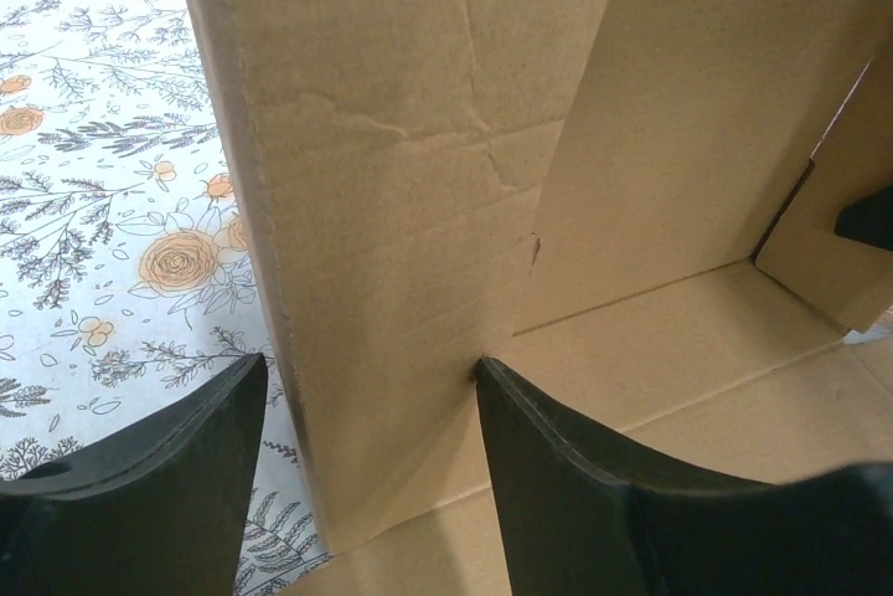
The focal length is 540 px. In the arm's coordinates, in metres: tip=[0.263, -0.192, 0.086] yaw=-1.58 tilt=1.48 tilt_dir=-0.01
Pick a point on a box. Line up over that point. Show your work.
Box: pixel (463, 239)
Going straight down, the gripper lands at: (375, 370)
Gap right in the picture ≈ 0.016 m
Gap up in the picture ≈ 0.006 m
Picture right, in the arm's axes = (cos(yaw), sin(yaw)) = (cos(-1.58), sin(-1.58)) = (-0.009, -1.000)
Picture up, in the arm's axes = (-sin(yaw), cos(yaw)) = (1.000, -0.009)
Move = gap right × picture right + gap up × picture up = 0.016 × (-0.009, -1.000) + 0.006 × (1.000, -0.009) = (0.006, -0.016) m
New position = tip + move = (0.263, -0.192) + (0.006, -0.016) = (0.269, -0.208) m
Distance to move = √(0.006² + (-0.016)²) = 0.017 m
Already lined up (within 0.02 m)? 0.017 < 0.02, so yes
